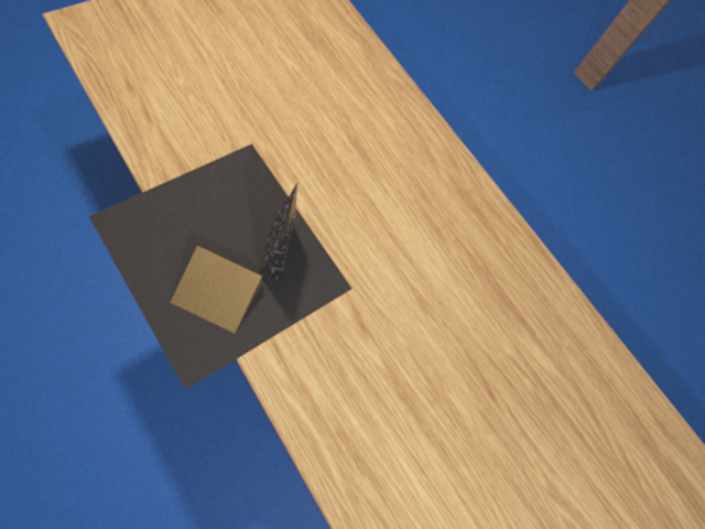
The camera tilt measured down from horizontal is 66°.
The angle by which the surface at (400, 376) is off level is 0°.
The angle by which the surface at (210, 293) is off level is 23°.
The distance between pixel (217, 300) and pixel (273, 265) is 0.13 m.
